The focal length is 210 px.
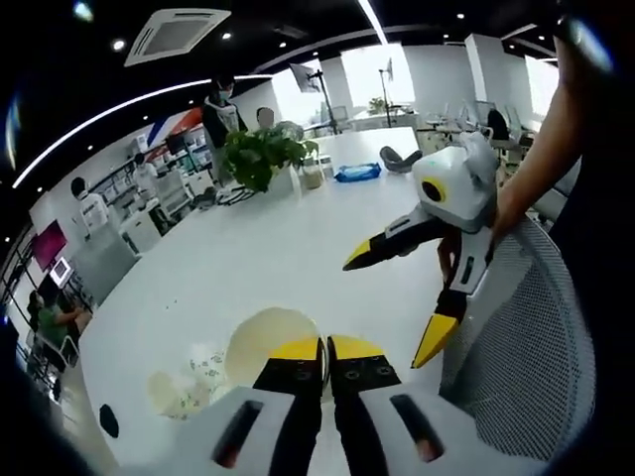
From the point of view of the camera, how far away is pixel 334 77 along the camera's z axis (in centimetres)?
445.2

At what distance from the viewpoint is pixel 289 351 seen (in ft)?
0.294

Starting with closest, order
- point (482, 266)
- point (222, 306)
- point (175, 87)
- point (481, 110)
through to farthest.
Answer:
point (482, 266) → point (222, 306) → point (481, 110) → point (175, 87)

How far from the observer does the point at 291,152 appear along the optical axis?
71.7cm

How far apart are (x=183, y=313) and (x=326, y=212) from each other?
1.597 feet

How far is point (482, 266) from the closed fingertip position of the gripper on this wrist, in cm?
14.3

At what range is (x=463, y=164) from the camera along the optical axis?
0.146 metres

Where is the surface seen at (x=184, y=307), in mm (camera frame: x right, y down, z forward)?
(-343, 175, 416)

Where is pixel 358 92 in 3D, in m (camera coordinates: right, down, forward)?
(0.937, -3.755, 4.461)

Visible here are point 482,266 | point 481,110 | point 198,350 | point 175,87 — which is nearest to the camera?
point 482,266

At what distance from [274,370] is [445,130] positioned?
425.8 cm

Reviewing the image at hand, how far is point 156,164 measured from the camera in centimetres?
376.4

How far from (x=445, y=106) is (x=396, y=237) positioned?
5.530 m

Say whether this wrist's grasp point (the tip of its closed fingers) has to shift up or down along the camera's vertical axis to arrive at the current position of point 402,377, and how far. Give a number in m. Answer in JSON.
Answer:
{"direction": "down", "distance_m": 0.133}

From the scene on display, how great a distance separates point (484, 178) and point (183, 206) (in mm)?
3225

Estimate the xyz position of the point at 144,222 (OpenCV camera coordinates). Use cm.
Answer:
(-231.2, -18.8, 198.5)

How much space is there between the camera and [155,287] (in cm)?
52.1

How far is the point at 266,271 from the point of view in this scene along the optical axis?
46.5 cm

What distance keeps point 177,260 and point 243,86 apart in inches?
262.00

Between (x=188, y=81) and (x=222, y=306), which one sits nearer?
(x=222, y=306)

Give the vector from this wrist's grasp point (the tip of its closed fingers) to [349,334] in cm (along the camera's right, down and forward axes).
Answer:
(4.4, 9.8, 16.9)

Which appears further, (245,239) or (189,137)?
(189,137)

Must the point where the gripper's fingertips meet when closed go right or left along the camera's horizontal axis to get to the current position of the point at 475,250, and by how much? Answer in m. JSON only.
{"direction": "right", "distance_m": 0.139}

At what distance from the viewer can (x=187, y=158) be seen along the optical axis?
3355 millimetres

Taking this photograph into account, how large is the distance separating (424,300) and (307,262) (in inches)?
10.12

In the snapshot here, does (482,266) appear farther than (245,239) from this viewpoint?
No

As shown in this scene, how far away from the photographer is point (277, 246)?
537mm
